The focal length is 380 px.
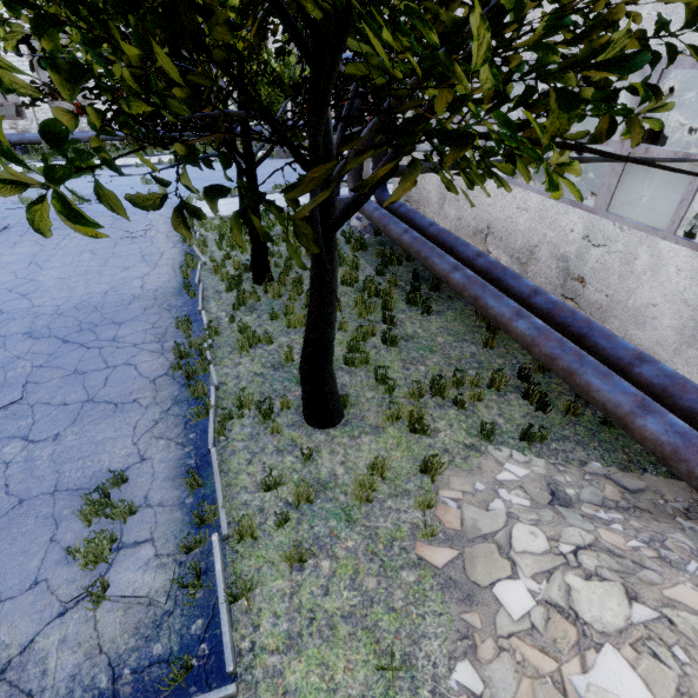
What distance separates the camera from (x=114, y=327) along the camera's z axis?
9042 millimetres

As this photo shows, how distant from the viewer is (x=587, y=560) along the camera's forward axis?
13.3 ft

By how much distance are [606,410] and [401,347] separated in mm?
3986

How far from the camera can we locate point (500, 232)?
9.93 m

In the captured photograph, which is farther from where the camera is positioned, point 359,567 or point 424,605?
point 359,567

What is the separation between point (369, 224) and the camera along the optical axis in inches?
561

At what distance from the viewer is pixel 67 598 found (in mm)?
4440

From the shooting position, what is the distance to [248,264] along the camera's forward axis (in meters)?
11.9

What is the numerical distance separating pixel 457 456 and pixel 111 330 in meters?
8.20

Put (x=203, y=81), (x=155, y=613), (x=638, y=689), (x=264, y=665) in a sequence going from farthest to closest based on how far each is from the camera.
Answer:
(x=155, y=613) > (x=264, y=665) > (x=638, y=689) > (x=203, y=81)

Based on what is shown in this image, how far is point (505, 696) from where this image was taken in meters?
3.62

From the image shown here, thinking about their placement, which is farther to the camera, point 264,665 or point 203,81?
point 264,665

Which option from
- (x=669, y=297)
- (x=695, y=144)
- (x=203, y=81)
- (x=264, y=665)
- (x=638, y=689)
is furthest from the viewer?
(x=695, y=144)

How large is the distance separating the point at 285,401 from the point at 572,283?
262 inches

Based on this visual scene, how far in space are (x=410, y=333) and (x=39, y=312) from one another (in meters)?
9.31

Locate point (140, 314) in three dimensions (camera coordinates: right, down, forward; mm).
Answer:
(-5224, -864, 9502)

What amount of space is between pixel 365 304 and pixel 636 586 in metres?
6.90

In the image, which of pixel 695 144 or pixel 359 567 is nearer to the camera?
pixel 359 567

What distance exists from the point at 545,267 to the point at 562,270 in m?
0.46

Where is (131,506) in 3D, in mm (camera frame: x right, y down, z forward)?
(-2976, 2153, 5219)

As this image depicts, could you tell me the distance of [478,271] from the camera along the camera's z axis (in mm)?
9226

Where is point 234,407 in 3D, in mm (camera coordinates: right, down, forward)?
(-2090, 1074, 6947)

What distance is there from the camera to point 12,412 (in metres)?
6.87
